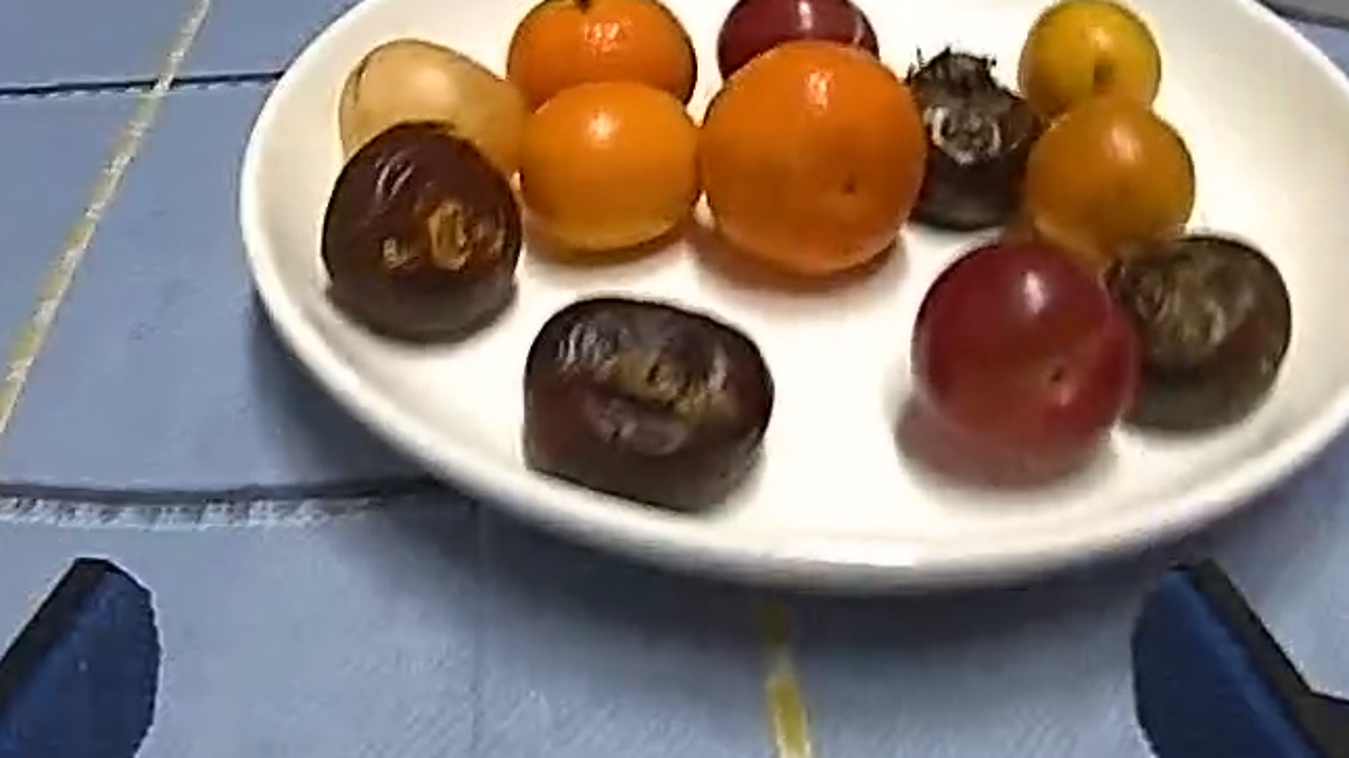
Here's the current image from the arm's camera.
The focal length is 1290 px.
If you cut the photo vertically between the dark chestnut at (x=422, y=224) and the big orange at (x=817, y=140), would the big orange at (x=817, y=140) be on the left-hand piece? Answer in JSON. Answer: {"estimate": "no"}
If something were placed exactly halfway between the dark chestnut and the big orange at (x=817, y=140), would it appear to the right of the dark chestnut? Answer in JSON. Answer: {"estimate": "yes"}
